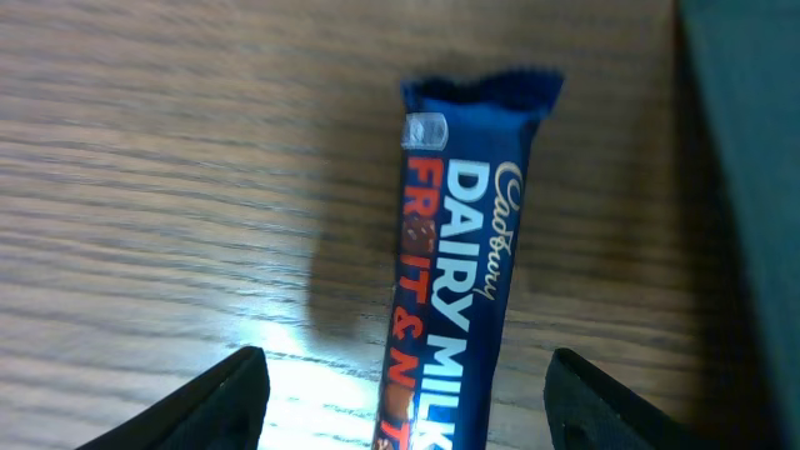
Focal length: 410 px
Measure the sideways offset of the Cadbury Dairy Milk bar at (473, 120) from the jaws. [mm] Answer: My estimate is 17mm to the right.
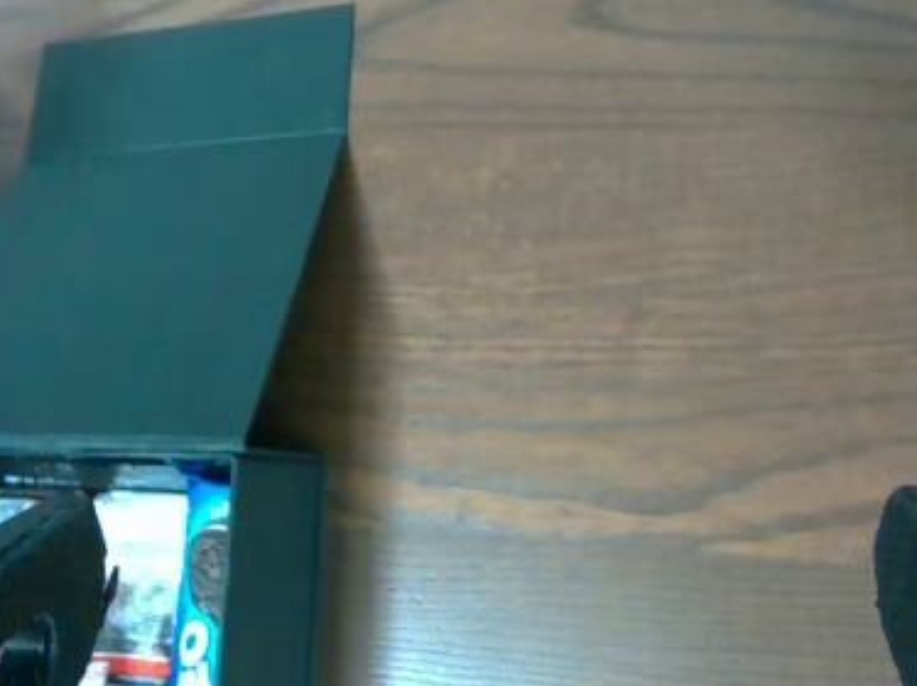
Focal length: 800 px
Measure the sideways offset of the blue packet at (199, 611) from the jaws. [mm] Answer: My estimate is 115mm to the left.
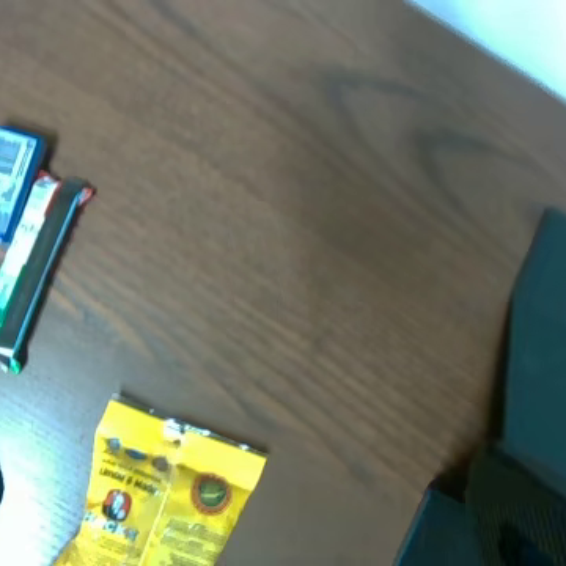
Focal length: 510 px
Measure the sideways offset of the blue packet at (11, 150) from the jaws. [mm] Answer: My estimate is 149mm to the left.
